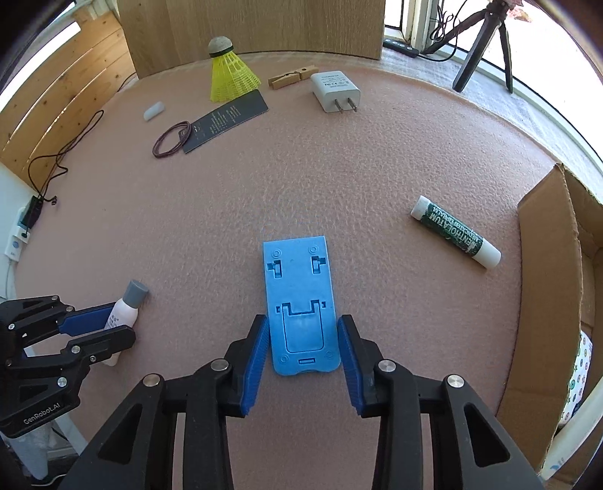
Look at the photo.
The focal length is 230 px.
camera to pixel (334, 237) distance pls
Around 140 millimeters.
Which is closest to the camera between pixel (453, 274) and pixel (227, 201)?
I'd say pixel (453, 274).
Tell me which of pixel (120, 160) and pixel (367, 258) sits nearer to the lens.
Pixel (367, 258) is closer to the camera.
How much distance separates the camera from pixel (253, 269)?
Depth: 139 millimeters.
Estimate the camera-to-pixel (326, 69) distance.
That's 208 millimeters.
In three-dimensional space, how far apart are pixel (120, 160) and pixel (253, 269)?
About 243 millimeters apart.
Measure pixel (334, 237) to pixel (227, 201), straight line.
Straight line: 81 millimeters.
